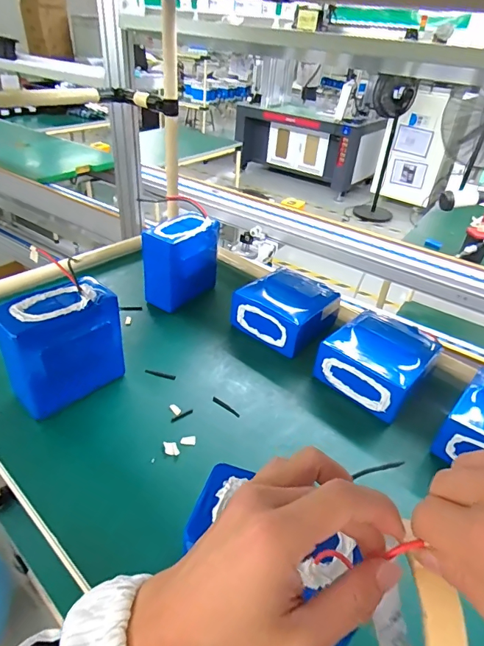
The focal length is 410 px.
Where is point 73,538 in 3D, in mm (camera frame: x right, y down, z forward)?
(-186, 238, 456)

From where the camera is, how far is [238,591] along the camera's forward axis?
0.188 metres

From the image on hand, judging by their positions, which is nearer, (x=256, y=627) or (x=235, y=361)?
(x=256, y=627)

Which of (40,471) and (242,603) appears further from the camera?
(40,471)

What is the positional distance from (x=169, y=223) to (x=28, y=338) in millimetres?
363

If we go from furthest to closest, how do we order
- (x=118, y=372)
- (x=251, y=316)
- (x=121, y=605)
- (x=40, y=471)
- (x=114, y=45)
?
1. (x=114, y=45)
2. (x=251, y=316)
3. (x=118, y=372)
4. (x=40, y=471)
5. (x=121, y=605)

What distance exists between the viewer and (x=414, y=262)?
143.7cm

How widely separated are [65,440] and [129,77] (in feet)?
3.226

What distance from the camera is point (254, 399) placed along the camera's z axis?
63.6 cm

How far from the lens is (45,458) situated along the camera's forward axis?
1.745ft

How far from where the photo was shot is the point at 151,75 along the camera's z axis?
1164 millimetres

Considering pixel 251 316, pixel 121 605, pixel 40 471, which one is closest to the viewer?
pixel 121 605

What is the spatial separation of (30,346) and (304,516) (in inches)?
16.80

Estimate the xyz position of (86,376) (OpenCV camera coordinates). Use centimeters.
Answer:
(-22.4, 7.7, 59.6)

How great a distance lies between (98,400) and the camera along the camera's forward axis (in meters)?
0.610

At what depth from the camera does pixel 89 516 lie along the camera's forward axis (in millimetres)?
477

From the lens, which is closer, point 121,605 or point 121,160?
point 121,605

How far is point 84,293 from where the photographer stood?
0.543m

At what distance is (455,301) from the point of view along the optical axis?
1373mm

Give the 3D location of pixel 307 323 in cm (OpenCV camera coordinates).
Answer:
(11.1, 0.1, 70.1)

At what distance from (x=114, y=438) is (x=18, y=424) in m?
0.136

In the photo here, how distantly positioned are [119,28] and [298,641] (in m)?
1.231

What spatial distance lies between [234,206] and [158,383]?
41.48 inches
